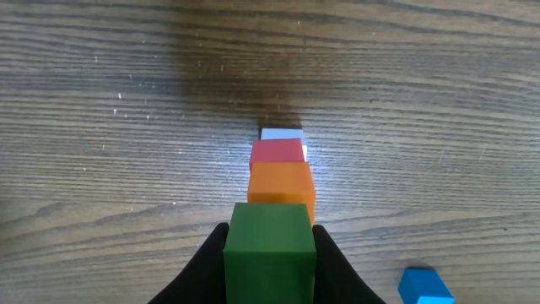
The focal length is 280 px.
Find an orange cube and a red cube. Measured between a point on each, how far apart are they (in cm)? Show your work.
Orange cube: pixel (283, 182), depth ~ 11.1 cm
Red cube: pixel (277, 151), depth ~ 13.6 cm
Offset across the image ~ 1.3 cm
Depth offset = 13.6 - 11.1 = 2.5 cm
Straight-line distance = sqrt(offset across the image**2 + depth offset**2) = sqrt(1.3**2 + 2.5**2) = 2.8 cm
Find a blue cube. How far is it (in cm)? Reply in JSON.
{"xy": [425, 285], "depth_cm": 20.9}
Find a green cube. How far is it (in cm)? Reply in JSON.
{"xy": [269, 248], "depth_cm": 7.8}
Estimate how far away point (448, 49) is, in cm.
15.3
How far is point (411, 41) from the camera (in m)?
0.152
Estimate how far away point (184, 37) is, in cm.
15.3
